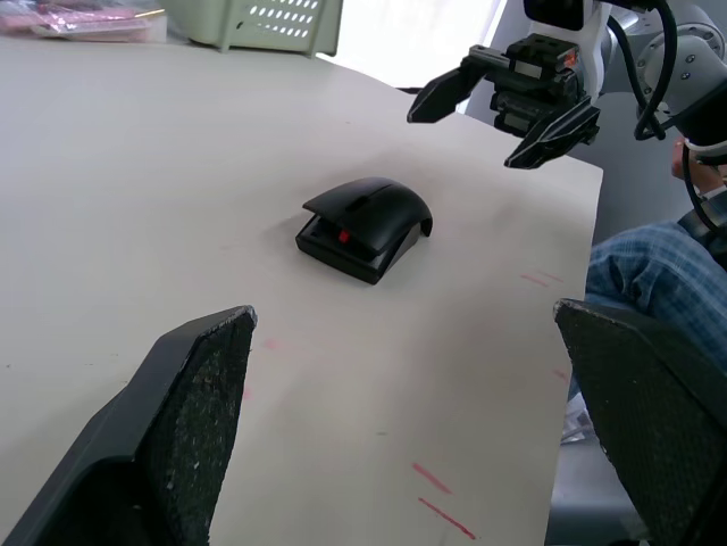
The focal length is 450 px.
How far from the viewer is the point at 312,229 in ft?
0.849

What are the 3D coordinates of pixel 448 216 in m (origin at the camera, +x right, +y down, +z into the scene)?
(0.070, -0.048, 0.367)

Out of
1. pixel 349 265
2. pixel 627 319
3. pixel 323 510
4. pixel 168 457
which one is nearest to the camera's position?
pixel 168 457

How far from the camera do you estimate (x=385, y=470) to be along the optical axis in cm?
15.8

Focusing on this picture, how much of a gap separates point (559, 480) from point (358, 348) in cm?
9.9

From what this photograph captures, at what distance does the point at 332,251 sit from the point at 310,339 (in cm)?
6.4

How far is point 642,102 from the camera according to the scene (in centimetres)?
32.8

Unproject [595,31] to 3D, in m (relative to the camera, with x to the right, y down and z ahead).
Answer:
(0.139, -0.146, 0.264)

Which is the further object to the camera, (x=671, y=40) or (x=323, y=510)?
(x=671, y=40)

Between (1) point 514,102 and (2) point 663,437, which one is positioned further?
(1) point 514,102

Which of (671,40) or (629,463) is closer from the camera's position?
(629,463)

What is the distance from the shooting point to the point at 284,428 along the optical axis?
0.527ft

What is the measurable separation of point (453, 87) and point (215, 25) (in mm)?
458

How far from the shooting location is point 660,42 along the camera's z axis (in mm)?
306

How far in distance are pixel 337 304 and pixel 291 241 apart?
2.34 inches

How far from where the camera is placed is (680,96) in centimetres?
33.2

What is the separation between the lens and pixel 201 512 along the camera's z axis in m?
0.071

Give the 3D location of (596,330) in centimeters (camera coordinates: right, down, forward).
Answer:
(4.5, 1.1, 8.7)

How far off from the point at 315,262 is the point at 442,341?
0.085 meters

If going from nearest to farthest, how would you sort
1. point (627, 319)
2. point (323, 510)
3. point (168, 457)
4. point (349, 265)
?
1. point (168, 457)
2. point (627, 319)
3. point (323, 510)
4. point (349, 265)

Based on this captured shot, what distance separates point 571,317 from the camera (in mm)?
98

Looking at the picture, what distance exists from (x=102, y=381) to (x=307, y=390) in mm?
73

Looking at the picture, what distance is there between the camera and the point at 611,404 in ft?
0.269
